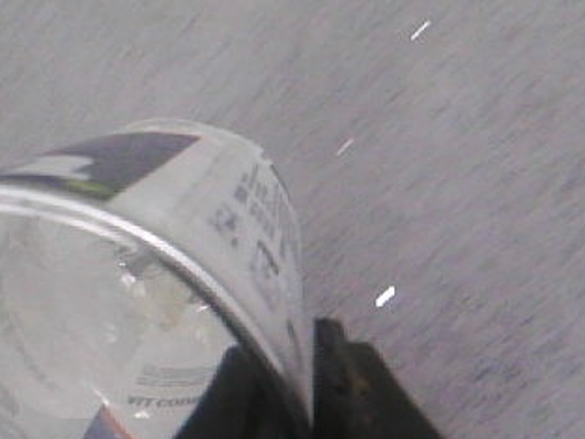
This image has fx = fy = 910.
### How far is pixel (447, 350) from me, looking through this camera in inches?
15.2 inches from the camera.

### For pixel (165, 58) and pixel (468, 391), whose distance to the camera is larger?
The farther one is pixel (165, 58).

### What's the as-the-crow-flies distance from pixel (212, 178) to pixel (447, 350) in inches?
Straight line: 10.0 inches.

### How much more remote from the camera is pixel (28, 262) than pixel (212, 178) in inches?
Pixel (28, 262) sits 1.3 inches further back.

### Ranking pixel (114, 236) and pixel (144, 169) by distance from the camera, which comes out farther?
Pixel (144, 169), by depth.

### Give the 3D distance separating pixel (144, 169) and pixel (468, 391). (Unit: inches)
~10.6 inches

